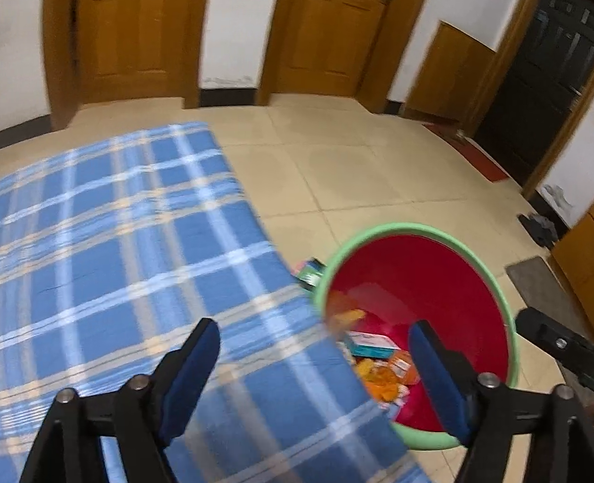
| the point at (290, 260) z-depth | 1.0 m |
| blue plaid tablecloth pixel | (85, 263) |
| the point at (290, 97) depth | 1.9 m |
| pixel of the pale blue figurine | not visible |
